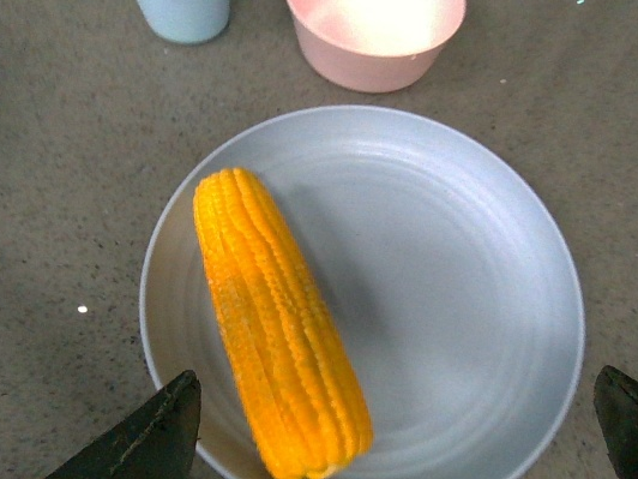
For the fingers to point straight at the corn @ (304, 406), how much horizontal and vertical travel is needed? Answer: 1.2 in left; 2.9 in down
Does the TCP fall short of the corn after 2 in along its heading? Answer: yes
